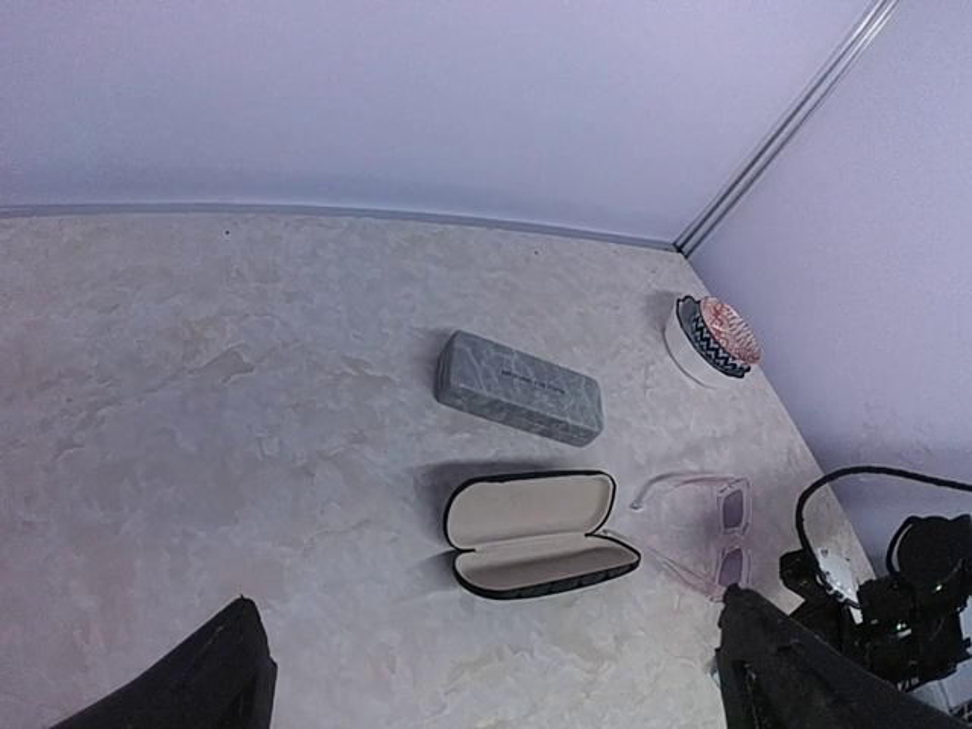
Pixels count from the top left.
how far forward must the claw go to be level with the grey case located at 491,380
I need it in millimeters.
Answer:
That'd be 355 millimeters.
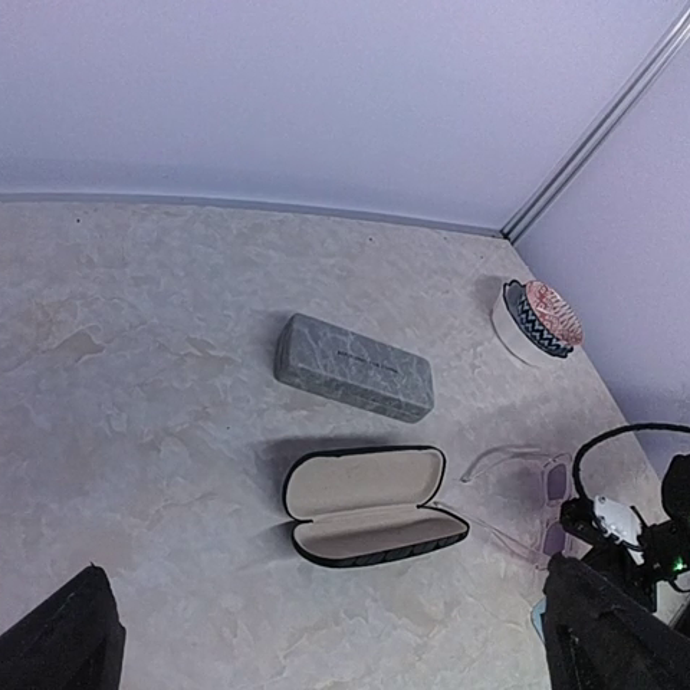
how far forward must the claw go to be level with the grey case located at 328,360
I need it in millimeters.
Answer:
That'd be 356 millimeters.
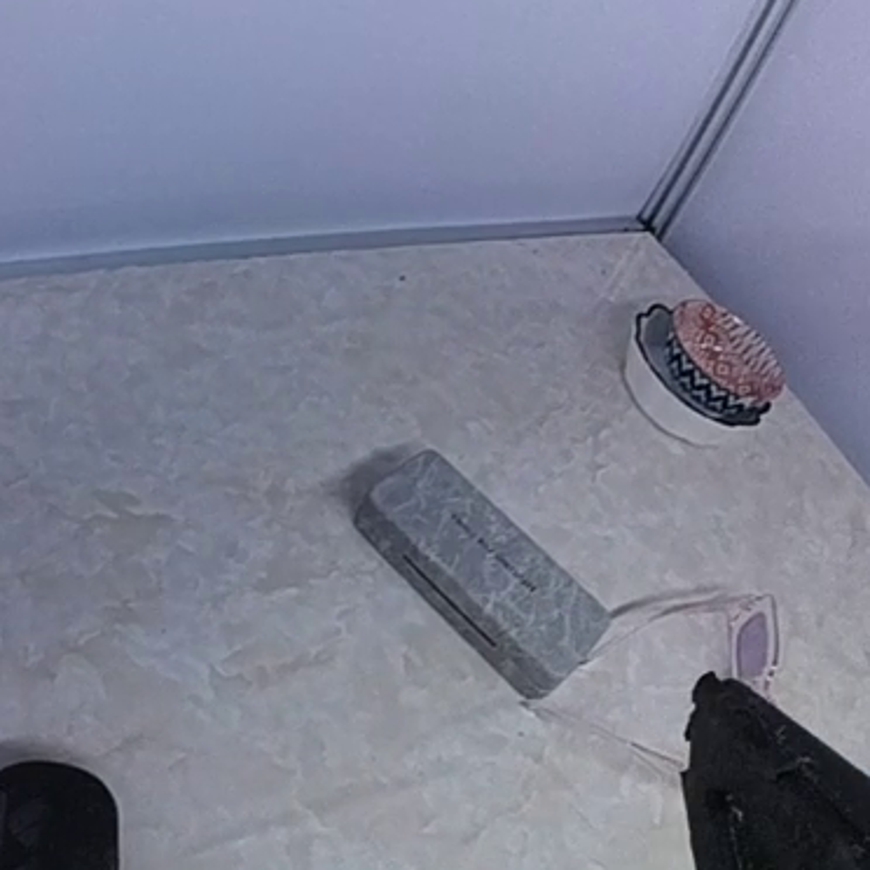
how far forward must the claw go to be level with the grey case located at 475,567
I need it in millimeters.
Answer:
That'd be 289 millimeters.
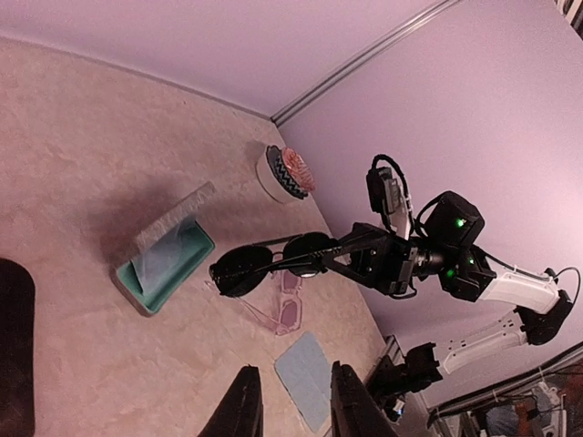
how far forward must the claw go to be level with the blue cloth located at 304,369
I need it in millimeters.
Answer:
That'd be 269 millimeters.
